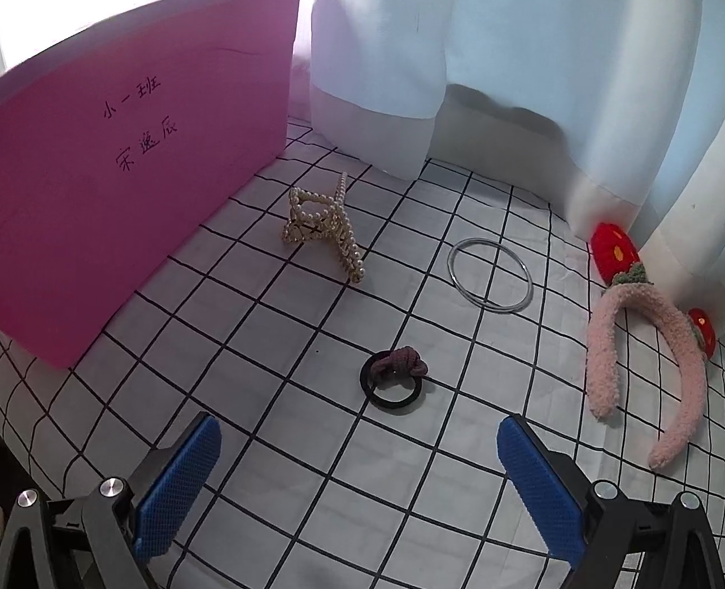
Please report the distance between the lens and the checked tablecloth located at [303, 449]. 17.3cm.
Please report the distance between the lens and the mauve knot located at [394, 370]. 19.8cm.
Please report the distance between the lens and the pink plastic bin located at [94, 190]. 14.3cm.
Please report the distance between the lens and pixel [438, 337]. 22.3cm.
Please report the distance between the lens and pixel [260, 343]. 20.9cm.
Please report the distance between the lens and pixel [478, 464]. 17.4cm.
